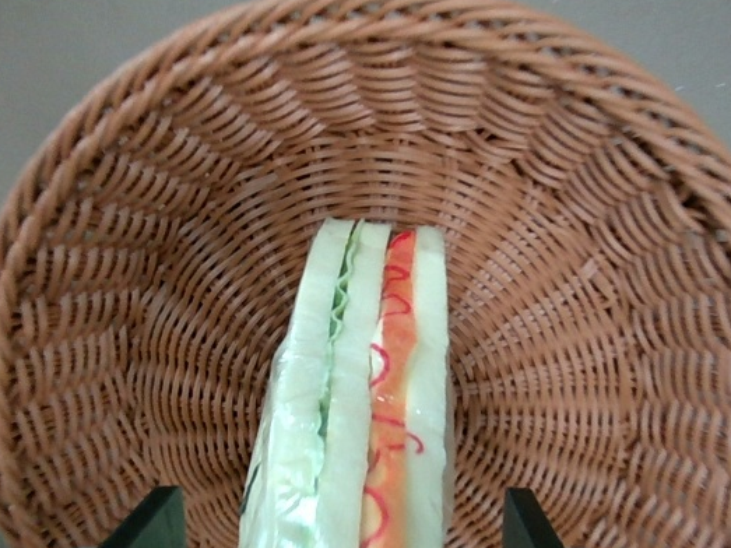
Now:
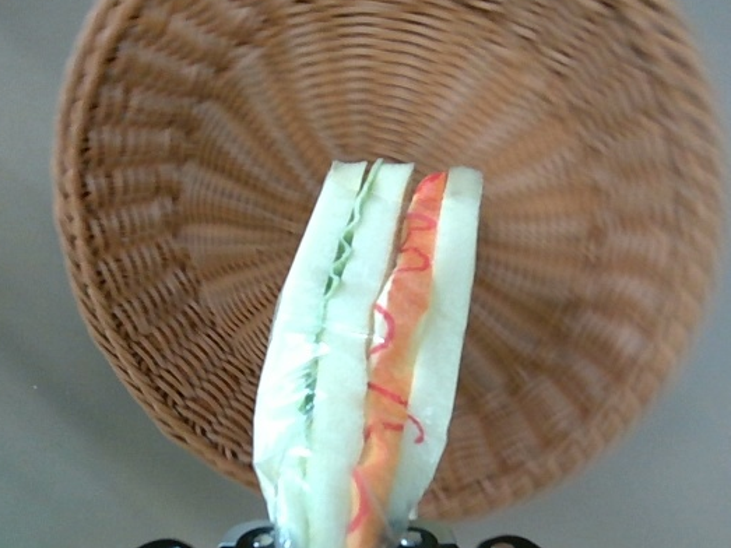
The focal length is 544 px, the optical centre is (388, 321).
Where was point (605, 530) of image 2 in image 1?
out of view
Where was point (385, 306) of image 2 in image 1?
moved
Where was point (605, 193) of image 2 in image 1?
[649, 401]
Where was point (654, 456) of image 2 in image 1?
out of view
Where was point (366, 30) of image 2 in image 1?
[406, 179]
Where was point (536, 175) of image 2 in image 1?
[573, 368]
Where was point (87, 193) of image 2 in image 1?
[18, 324]
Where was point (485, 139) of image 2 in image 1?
[523, 320]
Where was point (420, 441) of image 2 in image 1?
moved
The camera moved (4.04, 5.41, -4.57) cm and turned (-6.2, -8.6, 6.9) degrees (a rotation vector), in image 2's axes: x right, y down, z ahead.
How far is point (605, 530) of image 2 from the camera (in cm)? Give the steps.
Same point in image 1: out of view, so can't triangulate
Depth ≈ 31.9 cm
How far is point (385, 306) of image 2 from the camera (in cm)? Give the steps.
Same point in image 1: it moved, so can't triangulate
Depth ≈ 13.5 cm
